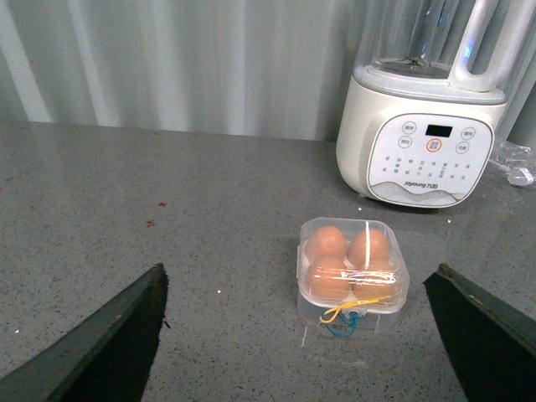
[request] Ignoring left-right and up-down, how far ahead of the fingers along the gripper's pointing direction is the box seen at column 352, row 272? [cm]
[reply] 14.4 centimeters
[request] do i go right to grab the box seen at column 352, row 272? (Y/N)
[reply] Y
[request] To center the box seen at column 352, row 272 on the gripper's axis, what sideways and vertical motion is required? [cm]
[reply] right 6.5 centimeters, down 12.5 centimeters
